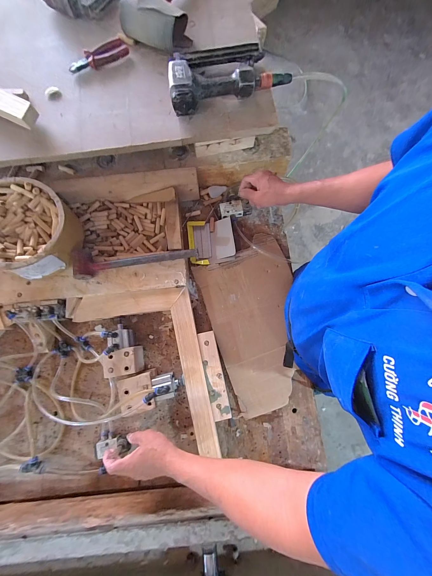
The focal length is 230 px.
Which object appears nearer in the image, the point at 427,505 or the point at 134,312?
the point at 427,505

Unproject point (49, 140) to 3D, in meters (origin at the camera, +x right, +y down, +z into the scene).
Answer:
(-0.392, -0.350, 0.538)

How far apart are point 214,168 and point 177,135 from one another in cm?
13.0

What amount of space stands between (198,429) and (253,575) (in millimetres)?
325

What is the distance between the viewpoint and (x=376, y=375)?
22.7 centimetres

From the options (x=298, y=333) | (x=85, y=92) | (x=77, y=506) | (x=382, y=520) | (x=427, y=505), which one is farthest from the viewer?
(x=85, y=92)

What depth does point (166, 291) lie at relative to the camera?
601 millimetres

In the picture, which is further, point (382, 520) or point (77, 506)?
point (77, 506)

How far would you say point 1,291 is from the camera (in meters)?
0.59

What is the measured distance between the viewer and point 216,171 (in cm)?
64.4

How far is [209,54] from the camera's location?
552mm

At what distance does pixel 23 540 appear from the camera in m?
0.46

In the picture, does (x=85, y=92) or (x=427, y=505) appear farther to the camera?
(x=85, y=92)

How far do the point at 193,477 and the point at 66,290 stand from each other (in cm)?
51.7

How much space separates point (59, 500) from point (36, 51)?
1117mm

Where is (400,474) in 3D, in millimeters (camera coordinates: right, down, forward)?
(165, 167, 204)

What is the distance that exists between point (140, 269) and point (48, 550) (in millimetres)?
604

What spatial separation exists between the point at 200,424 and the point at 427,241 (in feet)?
1.78

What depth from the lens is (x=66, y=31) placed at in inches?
23.94

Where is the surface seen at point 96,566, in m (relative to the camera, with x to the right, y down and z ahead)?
(-0.280, 0.650, 0.532)

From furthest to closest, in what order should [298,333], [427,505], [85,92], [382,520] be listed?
[85,92] → [298,333] → [382,520] → [427,505]

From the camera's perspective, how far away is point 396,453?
0.693 ft

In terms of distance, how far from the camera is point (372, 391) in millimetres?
234
